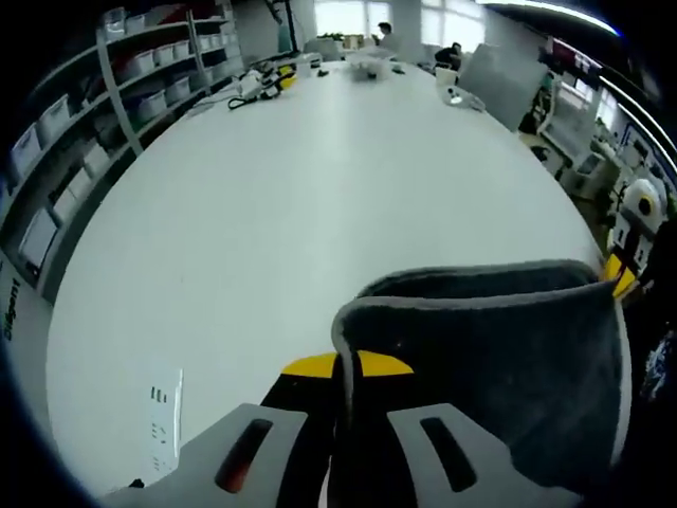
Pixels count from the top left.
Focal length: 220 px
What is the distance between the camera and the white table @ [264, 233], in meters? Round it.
It's about 0.23 m away.
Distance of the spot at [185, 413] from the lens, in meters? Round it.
About 0.12 m.
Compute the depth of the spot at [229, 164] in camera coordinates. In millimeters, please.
The camera is 329 mm from the spot at [229, 164].
